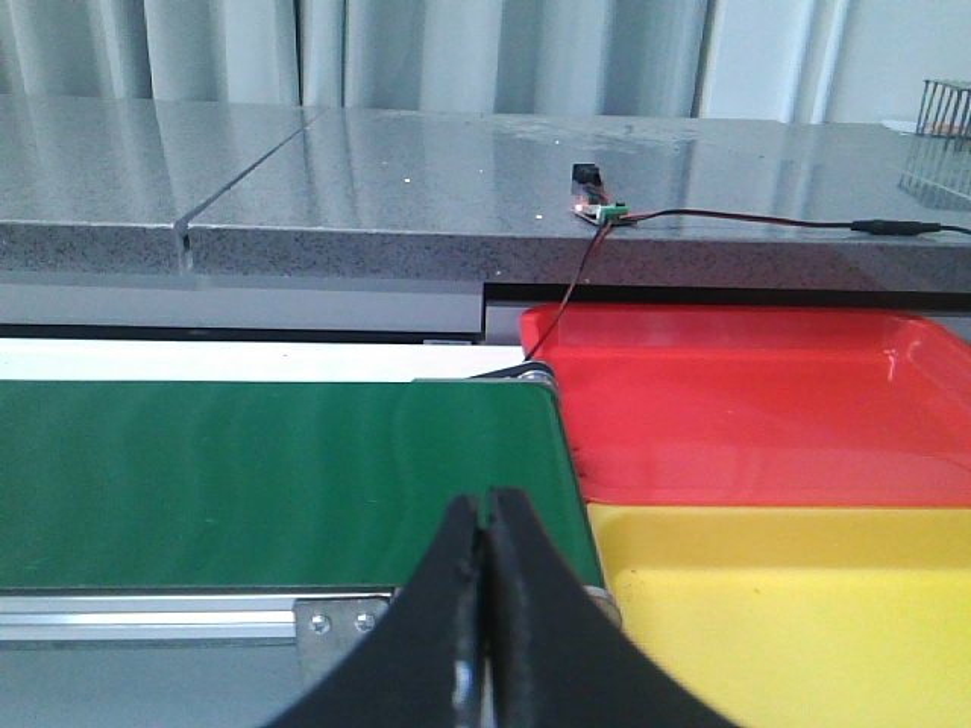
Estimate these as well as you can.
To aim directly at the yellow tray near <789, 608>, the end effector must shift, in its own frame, down.
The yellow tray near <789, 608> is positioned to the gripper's right.
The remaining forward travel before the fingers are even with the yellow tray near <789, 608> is 19cm.
